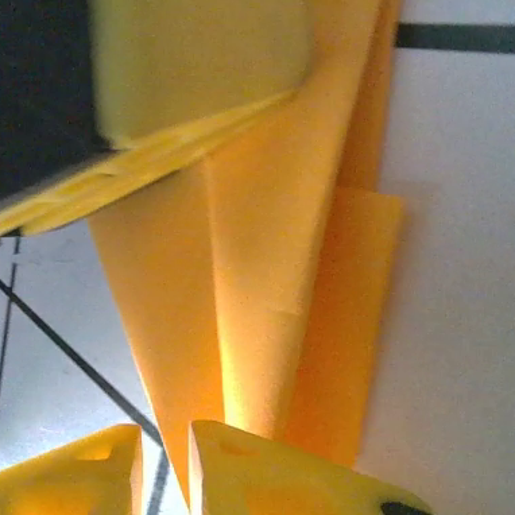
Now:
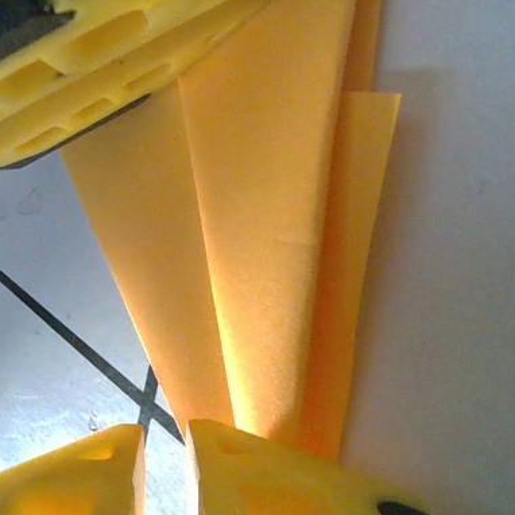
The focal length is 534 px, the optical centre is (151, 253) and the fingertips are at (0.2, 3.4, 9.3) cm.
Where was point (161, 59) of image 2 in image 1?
[189, 150]
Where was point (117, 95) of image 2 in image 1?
[151, 175]
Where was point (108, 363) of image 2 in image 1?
[133, 406]
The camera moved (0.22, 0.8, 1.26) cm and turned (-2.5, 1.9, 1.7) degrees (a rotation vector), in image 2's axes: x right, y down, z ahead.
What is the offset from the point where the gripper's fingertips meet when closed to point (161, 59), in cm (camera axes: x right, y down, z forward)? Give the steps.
Same point in image 1: (189, 150)
Lens distortion: small
Without the rotation = (189, 150) rotated by (2.5, -1.9, -1.7) degrees = (168, 125)
Disparity in y = 125 - 59 = 66 px
Pixels from centre = 125 - 253 = -128 px
Depth = (focal length * move down - pixels from centre * move ahead) / disparity = (534 * 0.8 - (-128) * 1.26) / 66 = (427.2 - (-161.28)) / 66 = 588.48 / 66 = 8.9 cm
Right of the camera = (x - centre x) * depth / focal length = (161 - 151) * 8.9 / 534 = 0.2 cm
Down from the camera = (y - centre y) * depth / focal length = (59 - 253) * 8.9 / 534 = -3.2 cm
From the fingertips = (right, down, depth) - fingertips = (0.2, -3.2, 8.9) - (0.2, 3.4, 9.3) = (0.0, -6.6, -0.4) cm
Between the fingers? no
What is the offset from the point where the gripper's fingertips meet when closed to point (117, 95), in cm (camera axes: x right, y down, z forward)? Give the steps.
Same point in image 1: (151, 175)
Lens distortion: small
Without the rotation = (151, 175) rotated by (2.5, -1.9, -1.7) degrees = (131, 151)
Disparity in y = 151 - 95 = 56 px
Pixels from centre = 151 - 253 = -102 px
Depth = (focal length * move down - pixels from centre * move ahead) / disparity = (534 * 0.8 - (-102) * 1.26) / 56 = (427.2 - (-128.52)) / 56 = 555.72 / 56 = 9.9 cm
Right of the camera = (x - centre x) * depth / focal length = (117 - 151) * 9.9 / 534 = -0.6 cm
Down from the camera = (y - centre y) * depth / focal length = (95 - 253) * 9.9 / 534 = -2.9 cm
From the fingertips = (right, down, depth) - fingertips = (-0.6, -2.9, 9.9) - (0.2, 3.4, 9.3) = (-0.8, -6.3, 0.6) cm
Between the fingers? no
